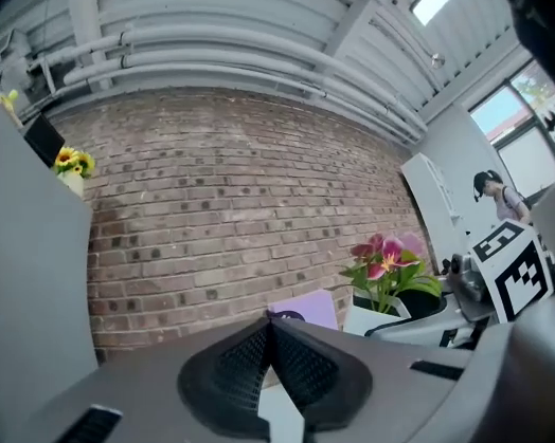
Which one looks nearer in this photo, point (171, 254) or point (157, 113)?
point (171, 254)

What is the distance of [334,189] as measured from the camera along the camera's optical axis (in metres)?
0.956

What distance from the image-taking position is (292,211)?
0.771 metres

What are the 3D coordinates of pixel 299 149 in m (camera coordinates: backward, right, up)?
(-0.989, 0.139, 0.464)

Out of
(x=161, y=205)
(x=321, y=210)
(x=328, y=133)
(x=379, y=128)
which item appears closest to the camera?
(x=161, y=205)

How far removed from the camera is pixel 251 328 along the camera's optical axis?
8.3 centimetres

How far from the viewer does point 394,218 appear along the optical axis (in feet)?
3.735

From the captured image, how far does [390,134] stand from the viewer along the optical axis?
2.005 m

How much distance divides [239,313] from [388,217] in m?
1.210

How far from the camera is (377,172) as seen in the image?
1307mm

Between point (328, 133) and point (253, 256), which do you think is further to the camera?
point (328, 133)

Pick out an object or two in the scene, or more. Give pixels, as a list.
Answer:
- flowers [389, 269]

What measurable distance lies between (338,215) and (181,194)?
31.35 inches

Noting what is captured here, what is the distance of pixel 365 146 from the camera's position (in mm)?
1448

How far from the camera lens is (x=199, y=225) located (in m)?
0.588

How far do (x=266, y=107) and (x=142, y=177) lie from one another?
38.58 inches

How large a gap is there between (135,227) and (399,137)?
3.267m

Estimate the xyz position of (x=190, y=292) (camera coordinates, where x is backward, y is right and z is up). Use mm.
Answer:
(-481, -306, -243)
